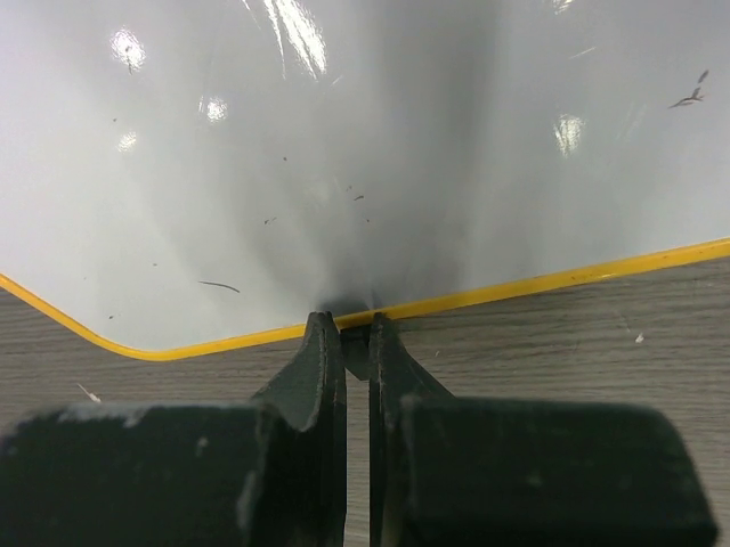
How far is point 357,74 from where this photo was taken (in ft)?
0.401

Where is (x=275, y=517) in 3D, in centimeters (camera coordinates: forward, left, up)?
(3.7, 0.8, -2.0)

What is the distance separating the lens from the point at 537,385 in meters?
0.165

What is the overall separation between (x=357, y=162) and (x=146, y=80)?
6.7cm

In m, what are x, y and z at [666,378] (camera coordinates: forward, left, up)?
(0.149, -0.101, -0.035)

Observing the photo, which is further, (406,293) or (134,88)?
(406,293)

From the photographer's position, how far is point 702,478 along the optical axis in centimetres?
15.4

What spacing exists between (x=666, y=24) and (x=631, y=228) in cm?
5.6

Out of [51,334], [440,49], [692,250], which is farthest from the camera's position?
[51,334]

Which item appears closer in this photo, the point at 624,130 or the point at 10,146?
the point at 624,130

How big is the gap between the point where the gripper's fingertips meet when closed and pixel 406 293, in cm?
2.6

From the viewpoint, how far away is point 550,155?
0.128 m

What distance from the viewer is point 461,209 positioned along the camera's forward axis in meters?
0.142

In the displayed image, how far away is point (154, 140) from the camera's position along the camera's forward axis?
142 mm

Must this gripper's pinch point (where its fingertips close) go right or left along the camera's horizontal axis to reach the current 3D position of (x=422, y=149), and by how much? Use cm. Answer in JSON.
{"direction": "right", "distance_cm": 2.0}

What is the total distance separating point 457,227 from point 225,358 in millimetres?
129

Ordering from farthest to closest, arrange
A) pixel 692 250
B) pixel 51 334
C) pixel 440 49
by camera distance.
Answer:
pixel 51 334
pixel 692 250
pixel 440 49

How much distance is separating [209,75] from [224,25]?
1.5cm

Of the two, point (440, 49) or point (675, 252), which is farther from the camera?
point (675, 252)

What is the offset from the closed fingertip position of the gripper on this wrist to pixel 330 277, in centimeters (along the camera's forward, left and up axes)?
(1.5, 1.0, 1.8)

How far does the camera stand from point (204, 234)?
16.1 cm

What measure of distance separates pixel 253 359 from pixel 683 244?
17.1 cm

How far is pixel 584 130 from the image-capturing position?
0.123m

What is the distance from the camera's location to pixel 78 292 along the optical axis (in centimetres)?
18.9

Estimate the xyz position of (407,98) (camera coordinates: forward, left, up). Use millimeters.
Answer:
(124, -12, 49)

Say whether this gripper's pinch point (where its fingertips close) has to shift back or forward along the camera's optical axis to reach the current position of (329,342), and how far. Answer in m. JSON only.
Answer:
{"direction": "back", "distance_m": 0.030}

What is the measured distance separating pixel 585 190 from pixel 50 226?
0.190 m
